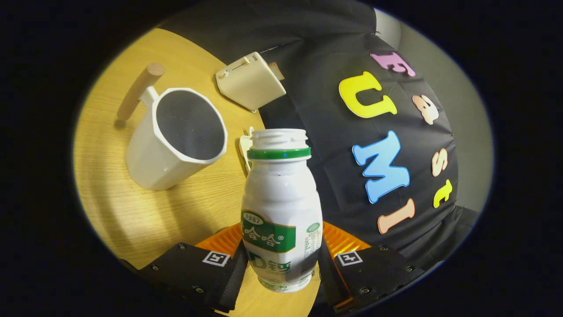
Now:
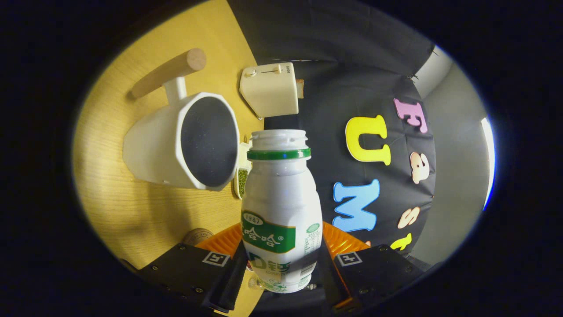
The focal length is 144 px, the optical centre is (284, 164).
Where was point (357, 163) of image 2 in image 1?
[365, 120]
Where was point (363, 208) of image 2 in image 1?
[391, 164]
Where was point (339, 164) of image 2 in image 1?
[349, 127]
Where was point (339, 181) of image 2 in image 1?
[355, 144]
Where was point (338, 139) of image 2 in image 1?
[337, 104]
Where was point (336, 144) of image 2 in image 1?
[337, 109]
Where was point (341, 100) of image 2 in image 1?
[322, 69]
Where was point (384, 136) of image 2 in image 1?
[379, 88]
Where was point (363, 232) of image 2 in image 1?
[401, 189]
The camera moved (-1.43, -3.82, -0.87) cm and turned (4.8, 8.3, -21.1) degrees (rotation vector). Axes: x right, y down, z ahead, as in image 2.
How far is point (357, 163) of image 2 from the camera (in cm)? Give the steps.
Same point in image 1: (365, 120)
Lens distortion: too large to triangulate
Depth by eye ≈ 70.9 cm
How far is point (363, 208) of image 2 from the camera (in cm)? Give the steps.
Same point in image 1: (391, 164)
Lens distortion: too large to triangulate
Depth by eye ≈ 67.8 cm
